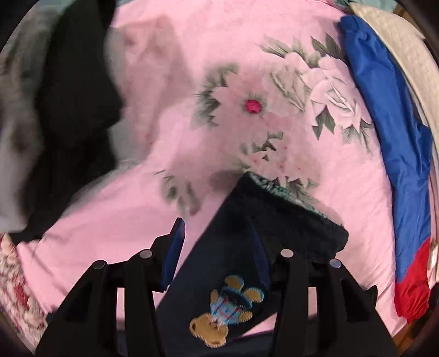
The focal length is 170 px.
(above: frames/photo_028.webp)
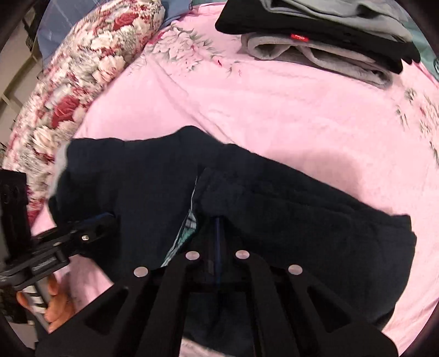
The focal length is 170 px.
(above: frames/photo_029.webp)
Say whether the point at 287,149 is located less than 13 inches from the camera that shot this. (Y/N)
Y
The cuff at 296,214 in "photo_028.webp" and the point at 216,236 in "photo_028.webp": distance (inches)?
About 2.9 inches
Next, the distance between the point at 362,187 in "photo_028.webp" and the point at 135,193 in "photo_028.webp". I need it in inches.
About 9.5 inches
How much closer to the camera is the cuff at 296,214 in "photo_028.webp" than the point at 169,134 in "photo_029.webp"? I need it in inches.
2.9 inches
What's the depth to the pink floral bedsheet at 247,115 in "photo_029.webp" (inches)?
About 7.4 inches
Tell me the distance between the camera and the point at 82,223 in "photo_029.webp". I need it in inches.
About 5.2 inches
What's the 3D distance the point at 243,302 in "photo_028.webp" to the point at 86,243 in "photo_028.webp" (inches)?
About 7.5 inches
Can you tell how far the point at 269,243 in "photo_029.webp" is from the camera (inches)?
About 4.8 inches
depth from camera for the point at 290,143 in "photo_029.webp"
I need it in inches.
About 6.4 inches
